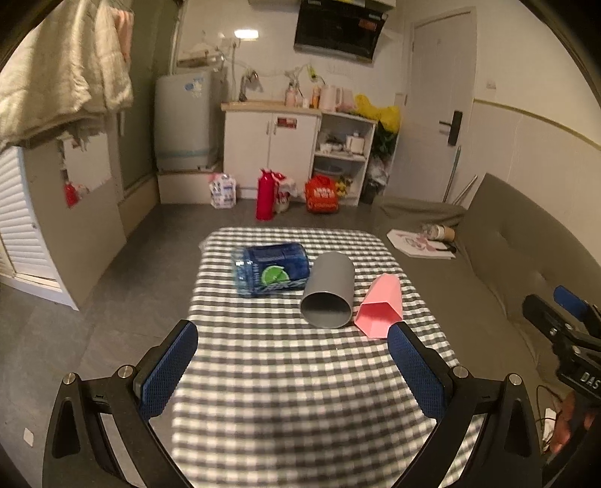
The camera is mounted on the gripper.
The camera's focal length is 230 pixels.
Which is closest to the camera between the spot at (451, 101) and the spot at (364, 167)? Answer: The spot at (451, 101).
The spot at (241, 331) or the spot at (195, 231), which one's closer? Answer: The spot at (241, 331).
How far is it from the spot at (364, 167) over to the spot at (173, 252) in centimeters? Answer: Approx. 165 centimeters.
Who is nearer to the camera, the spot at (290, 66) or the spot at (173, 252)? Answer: The spot at (173, 252).
